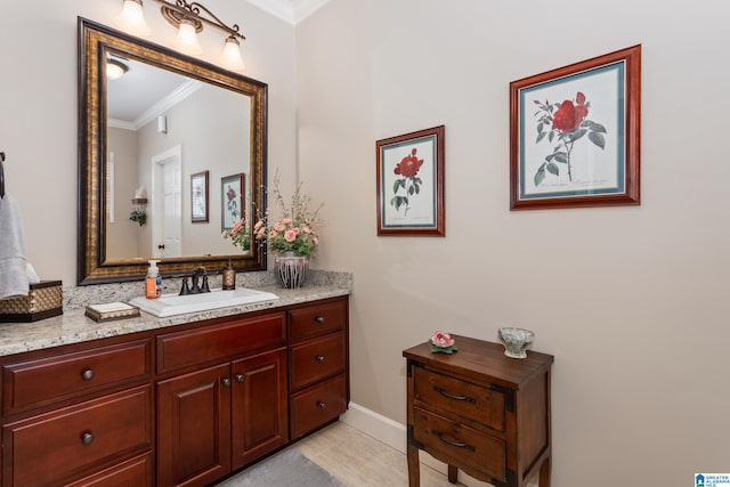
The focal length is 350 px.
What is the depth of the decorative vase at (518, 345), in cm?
148.4
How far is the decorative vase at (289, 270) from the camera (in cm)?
233.0
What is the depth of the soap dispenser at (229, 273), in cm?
220.7
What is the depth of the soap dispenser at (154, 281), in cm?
187.4
